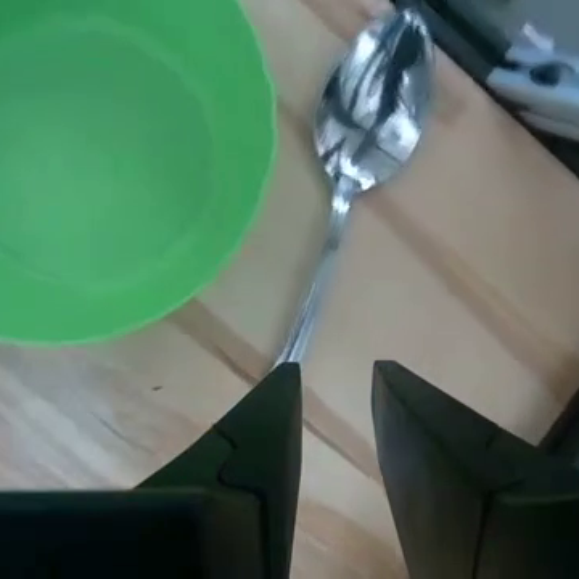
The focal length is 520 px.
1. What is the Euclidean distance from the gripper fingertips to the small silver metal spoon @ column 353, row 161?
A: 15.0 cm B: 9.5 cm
B
